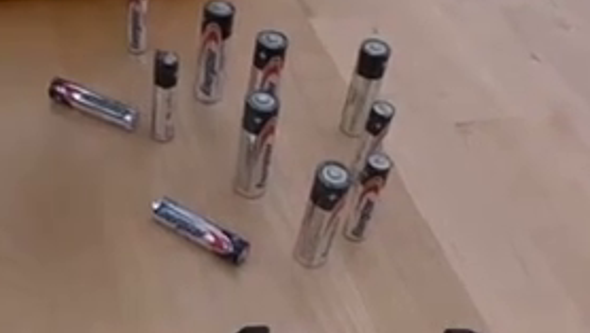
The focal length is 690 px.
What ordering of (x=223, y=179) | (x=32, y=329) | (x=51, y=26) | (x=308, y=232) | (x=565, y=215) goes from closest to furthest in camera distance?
(x=32, y=329)
(x=308, y=232)
(x=223, y=179)
(x=565, y=215)
(x=51, y=26)

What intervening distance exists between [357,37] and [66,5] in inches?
6.37

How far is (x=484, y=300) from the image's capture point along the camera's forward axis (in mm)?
283

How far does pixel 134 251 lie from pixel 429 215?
133 mm

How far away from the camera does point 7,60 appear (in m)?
0.338

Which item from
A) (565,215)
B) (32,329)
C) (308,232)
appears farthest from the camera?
(565,215)

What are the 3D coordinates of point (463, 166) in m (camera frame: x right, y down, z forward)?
(0.084, 0.001, 0.342)

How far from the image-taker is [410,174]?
0.330m

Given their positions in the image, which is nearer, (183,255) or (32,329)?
(32,329)

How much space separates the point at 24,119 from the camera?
12.26 inches

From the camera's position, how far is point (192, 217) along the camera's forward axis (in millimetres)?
277

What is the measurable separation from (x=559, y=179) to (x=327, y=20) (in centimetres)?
16.1

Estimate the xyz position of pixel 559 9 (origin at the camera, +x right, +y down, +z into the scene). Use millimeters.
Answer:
(179, -105, 474)

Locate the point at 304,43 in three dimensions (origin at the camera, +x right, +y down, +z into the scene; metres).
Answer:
(0.005, -0.068, 0.392)

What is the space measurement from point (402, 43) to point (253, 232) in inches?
6.92

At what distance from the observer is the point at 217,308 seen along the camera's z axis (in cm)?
25.8

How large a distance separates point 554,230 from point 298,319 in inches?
5.44

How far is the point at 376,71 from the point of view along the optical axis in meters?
0.316

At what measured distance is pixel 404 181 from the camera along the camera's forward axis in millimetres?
326

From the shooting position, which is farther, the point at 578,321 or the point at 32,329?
the point at 578,321

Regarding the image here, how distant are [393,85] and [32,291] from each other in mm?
217

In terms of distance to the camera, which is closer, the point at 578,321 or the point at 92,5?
the point at 578,321

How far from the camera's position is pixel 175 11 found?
391mm
